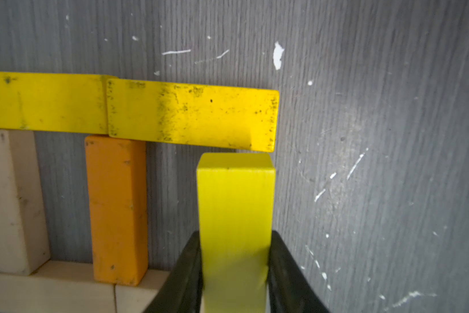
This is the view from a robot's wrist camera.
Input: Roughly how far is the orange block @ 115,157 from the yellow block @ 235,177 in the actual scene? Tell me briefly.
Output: About 7.3cm, straight-line.
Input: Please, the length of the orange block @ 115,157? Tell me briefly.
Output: 8.5cm.
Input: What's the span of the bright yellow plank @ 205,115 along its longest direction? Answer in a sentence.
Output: My estimate is 8.8cm.
